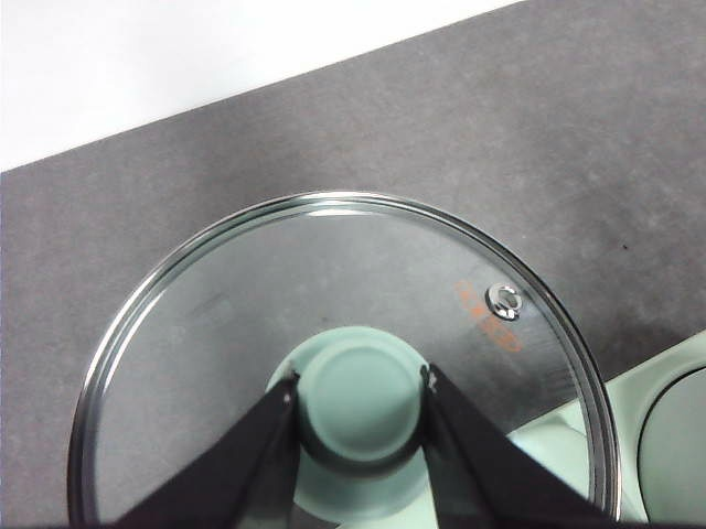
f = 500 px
Find the distance between the spot at pixel (467, 217) and the camera.
Answer:
0.434 m
Camera-wise, the spot at pixel (36, 89) or the spot at pixel (661, 395), which is closer?
Answer:
The spot at pixel (661, 395)
Tell me the distance from the viewpoint to the spot at pixel (398, 409).
Answer:
0.105 m
In terms of depth, which comes first from the camera: the spot at pixel (634, 206) or the spot at pixel (29, 379)?
Answer:
The spot at pixel (29, 379)
How far is the spot at pixel (685, 370) from where the picture was taken?
Answer:
0.332 m
Calculate the distance from the spot at pixel (634, 206) to the spot at pixel (685, 370).
Answer:
0.168 m
